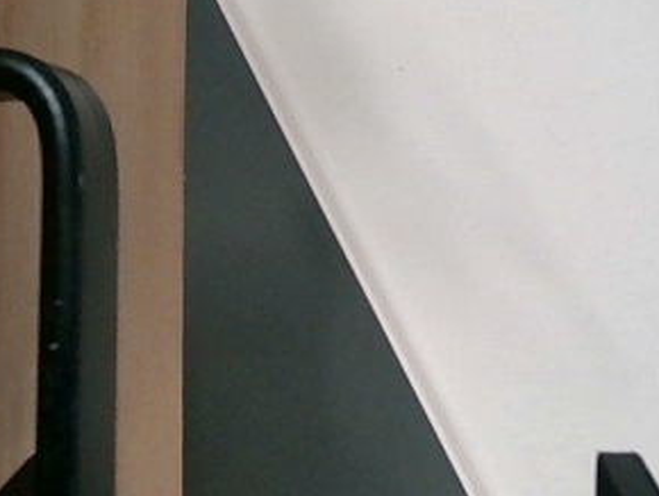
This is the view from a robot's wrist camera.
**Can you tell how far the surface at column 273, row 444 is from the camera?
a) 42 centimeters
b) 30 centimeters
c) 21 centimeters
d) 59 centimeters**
a)

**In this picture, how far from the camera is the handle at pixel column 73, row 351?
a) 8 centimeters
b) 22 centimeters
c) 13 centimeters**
c)

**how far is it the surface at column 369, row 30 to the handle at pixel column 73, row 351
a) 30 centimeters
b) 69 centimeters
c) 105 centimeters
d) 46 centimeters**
a)

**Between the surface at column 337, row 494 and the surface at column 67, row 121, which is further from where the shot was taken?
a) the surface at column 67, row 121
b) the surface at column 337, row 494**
b)

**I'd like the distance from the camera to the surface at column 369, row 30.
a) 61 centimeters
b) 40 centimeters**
b)

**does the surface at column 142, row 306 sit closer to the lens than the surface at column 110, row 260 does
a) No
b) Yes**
a)

